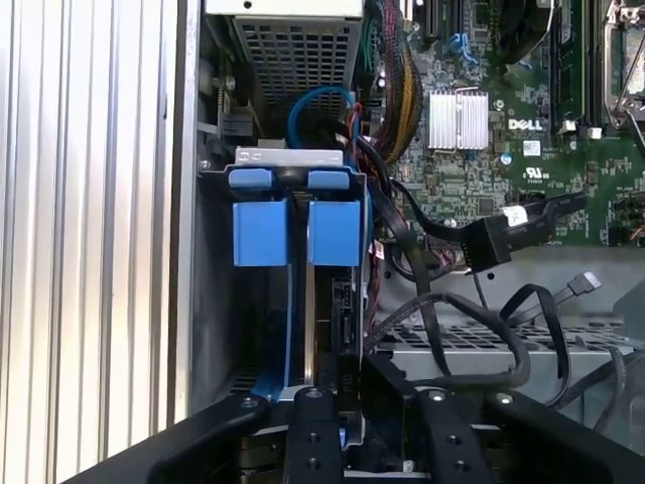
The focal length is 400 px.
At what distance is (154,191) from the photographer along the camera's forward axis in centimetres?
31.6

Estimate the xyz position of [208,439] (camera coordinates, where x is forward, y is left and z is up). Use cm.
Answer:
(9.2, 2.7, -4.5)

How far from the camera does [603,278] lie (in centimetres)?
30.9

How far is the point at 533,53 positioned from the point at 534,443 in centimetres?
30.4

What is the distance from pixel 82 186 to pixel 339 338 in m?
0.263

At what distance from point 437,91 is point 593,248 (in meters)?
0.173

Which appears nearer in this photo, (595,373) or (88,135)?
(595,373)

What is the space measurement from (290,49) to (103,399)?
295 millimetres

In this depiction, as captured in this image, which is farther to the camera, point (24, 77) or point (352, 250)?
point (24, 77)

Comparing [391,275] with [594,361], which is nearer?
[594,361]

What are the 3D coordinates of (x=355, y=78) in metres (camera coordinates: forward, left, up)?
(0.291, -0.023, 0.123)

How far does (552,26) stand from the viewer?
0.298 meters

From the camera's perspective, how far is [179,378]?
0.150 metres

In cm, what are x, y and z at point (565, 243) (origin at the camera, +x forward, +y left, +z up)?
(30.1, -18.5, 0.3)

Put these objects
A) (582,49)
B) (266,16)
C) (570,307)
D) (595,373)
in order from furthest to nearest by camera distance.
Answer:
(570,307), (582,49), (595,373), (266,16)

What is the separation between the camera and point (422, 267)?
194 millimetres

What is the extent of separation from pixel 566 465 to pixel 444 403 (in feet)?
0.097

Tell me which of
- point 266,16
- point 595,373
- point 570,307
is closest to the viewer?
point 266,16

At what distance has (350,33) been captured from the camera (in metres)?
0.166

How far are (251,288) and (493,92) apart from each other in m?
0.233

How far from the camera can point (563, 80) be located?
0.947 feet

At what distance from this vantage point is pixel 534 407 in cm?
10.5

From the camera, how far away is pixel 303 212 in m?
0.174
